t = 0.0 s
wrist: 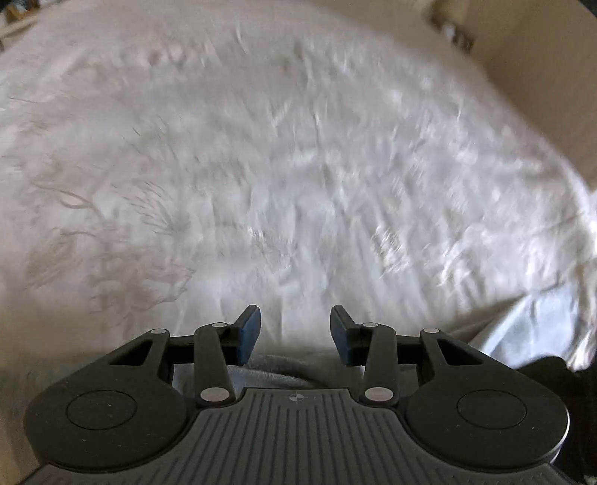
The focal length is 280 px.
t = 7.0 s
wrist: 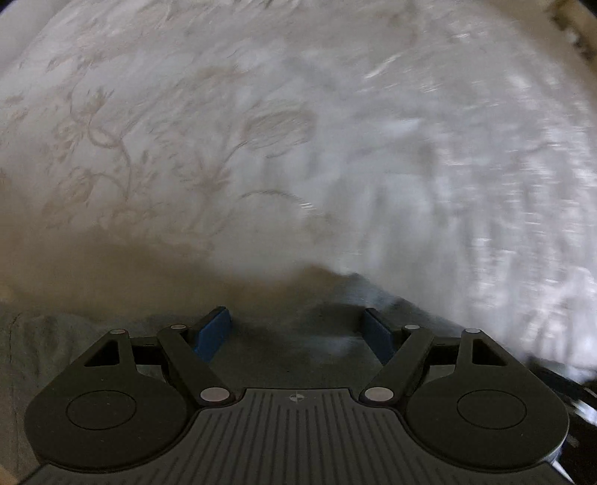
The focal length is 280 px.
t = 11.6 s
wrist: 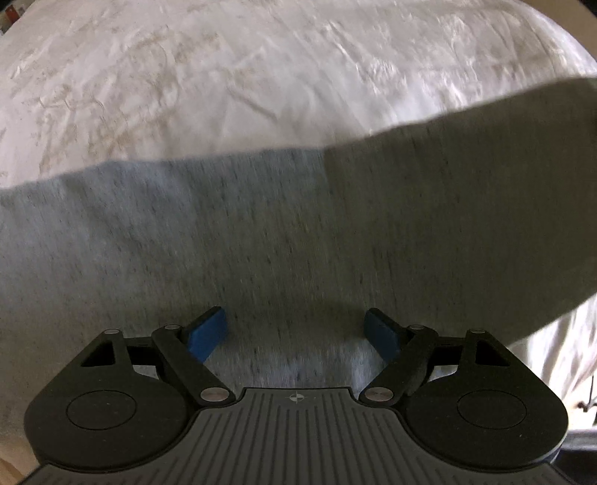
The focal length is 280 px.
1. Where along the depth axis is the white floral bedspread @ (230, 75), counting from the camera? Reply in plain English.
20.4 centimetres or so.
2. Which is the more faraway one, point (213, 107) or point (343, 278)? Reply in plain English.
Point (213, 107) is the farther one.
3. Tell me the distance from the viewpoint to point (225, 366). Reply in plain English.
Looks like 13.9 centimetres.
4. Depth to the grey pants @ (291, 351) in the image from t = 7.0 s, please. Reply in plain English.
Estimated at 14.0 centimetres.
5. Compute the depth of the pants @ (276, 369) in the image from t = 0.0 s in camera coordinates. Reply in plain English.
Maybe 18.8 centimetres.
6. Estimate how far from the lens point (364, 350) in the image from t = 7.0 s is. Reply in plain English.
Approximately 14.3 centimetres.
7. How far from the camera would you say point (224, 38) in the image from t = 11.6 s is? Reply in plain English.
The camera is 21.9 centimetres from point (224, 38) in the image from t = 11.6 s.
